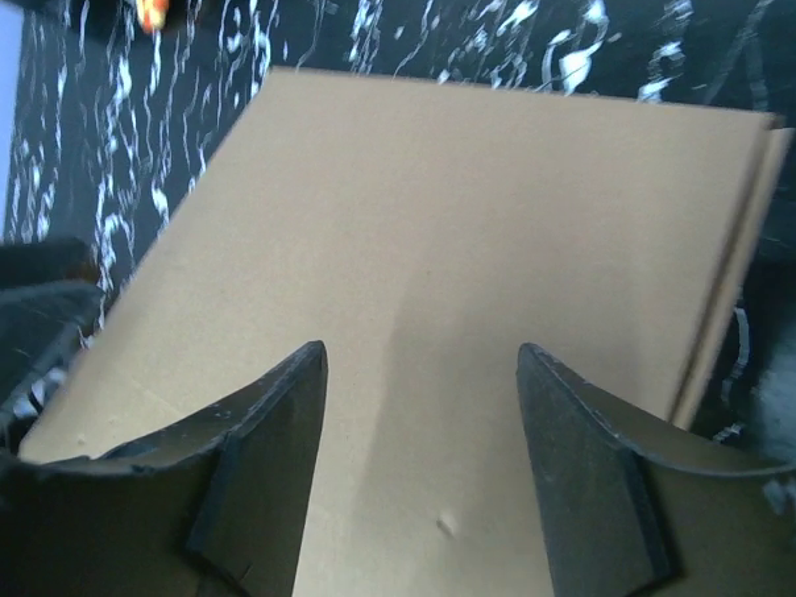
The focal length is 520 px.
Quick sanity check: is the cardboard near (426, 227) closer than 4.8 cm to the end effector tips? No
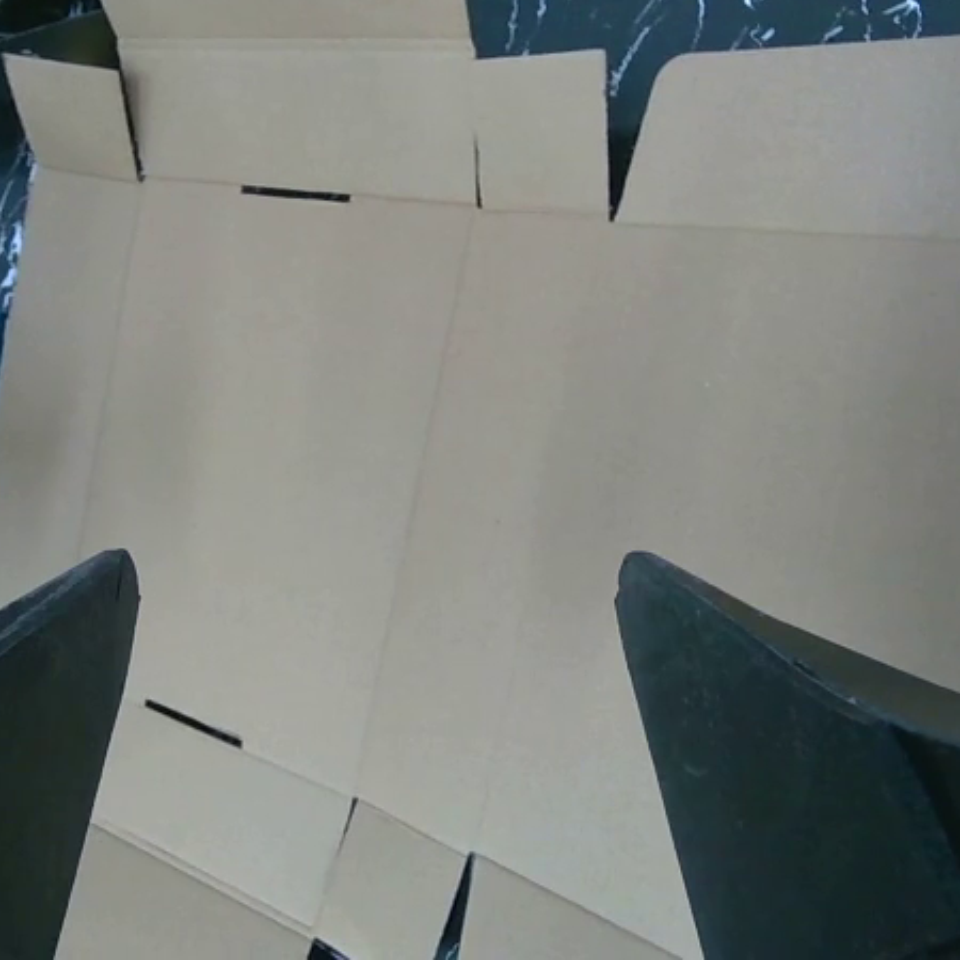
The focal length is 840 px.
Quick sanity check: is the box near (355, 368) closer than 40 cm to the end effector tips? Yes
